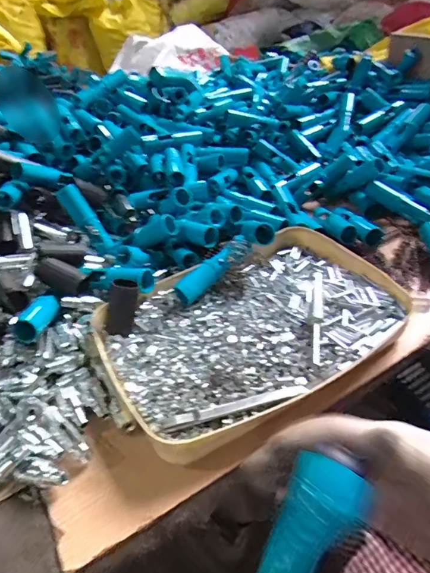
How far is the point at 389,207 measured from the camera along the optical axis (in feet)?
2.156

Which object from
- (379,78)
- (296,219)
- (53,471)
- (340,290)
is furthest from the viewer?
(379,78)

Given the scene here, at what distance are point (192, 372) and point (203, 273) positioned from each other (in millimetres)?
140

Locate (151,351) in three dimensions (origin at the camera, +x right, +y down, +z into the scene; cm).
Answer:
(-7.0, 7.1, 43.2)

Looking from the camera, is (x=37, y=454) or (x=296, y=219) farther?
(x=296, y=219)

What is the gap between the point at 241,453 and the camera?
387 mm

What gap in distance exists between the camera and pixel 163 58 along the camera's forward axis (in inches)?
54.36

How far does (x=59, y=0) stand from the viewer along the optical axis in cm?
225.1

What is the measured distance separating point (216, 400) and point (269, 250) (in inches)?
10.56

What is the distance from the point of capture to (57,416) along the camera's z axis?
1.340 feet

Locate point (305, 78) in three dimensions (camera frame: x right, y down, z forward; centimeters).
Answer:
(24.1, -55.2, 102.0)

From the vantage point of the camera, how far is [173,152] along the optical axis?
0.689m

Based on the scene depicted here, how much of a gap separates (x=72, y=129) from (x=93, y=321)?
14.05 inches

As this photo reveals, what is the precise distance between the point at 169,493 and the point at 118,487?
0.151ft

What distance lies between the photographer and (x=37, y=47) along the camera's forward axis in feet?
7.499

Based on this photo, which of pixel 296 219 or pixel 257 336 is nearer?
pixel 257 336

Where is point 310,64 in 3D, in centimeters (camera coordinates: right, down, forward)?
(26.6, -61.8, 107.1)

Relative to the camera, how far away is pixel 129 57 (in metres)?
1.392

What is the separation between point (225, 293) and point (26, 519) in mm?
300

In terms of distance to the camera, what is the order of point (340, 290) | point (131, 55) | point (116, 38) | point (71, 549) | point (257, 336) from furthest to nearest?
point (116, 38)
point (131, 55)
point (340, 290)
point (257, 336)
point (71, 549)

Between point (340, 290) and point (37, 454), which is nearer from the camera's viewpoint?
point (37, 454)

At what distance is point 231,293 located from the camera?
1.635ft

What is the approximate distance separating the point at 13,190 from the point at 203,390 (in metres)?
0.413
